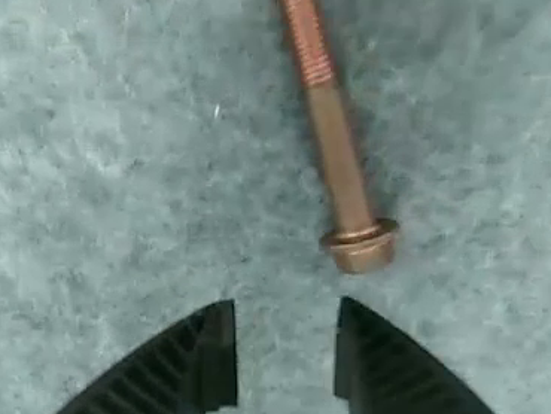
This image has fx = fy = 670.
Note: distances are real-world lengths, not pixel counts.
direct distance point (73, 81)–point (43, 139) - 0.016 m
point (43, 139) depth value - 0.166 m
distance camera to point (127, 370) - 0.106 m
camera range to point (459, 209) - 0.182 m
